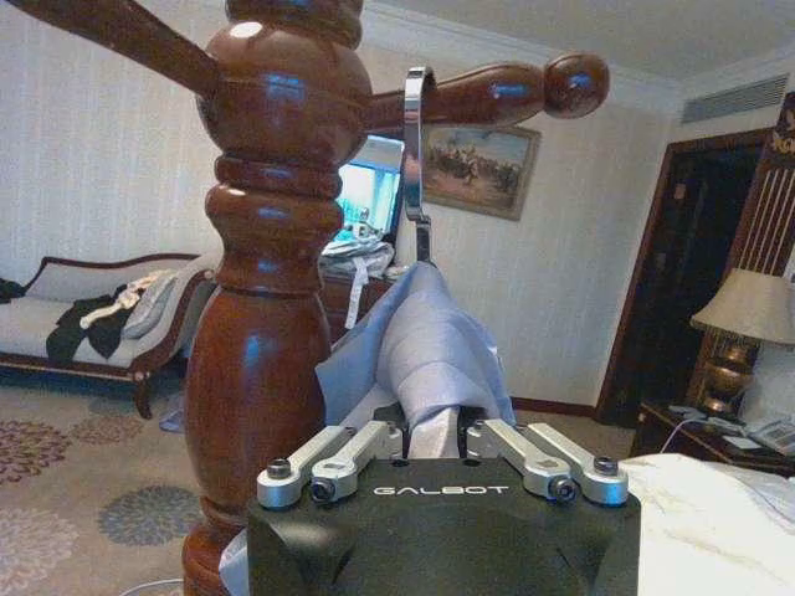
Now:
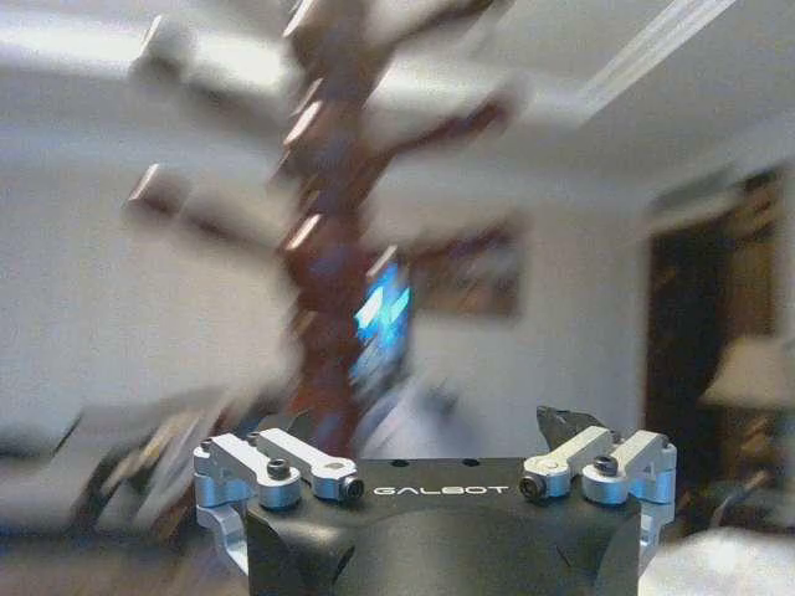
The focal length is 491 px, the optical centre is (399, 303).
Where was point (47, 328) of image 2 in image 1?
[8, 161]
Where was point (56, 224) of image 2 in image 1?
[9, 36]
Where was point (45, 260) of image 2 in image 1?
out of view
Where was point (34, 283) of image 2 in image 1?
out of view
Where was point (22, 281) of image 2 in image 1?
out of view
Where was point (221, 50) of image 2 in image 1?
out of view
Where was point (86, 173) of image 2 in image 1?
out of view
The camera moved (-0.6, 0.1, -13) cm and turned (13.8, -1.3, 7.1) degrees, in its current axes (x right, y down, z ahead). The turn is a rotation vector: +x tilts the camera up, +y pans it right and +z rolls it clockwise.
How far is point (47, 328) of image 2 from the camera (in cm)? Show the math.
In image 1: (8, 161)
Lens distortion: small
Without the rotation = (8, 161) rotated by (-13.8, 1.3, -7.1) degrees = (29, 330)
Parallax in x = 29 - 47 = -18 px
Pixels from centre = 29 - 399 = -370 px
Depth = (focal length · move right - pixels from centre · move ahead) / parallax = (491 · (-0.6) - (-370) · (-13)) / (-18) = (-294.6 - 4810) / (-18) = -5104.6 / (-18) = 283.6 cm
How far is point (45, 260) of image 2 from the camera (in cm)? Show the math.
In image 1: out of view, so can't triangulate
Depth by eye ≈ 282.7 cm
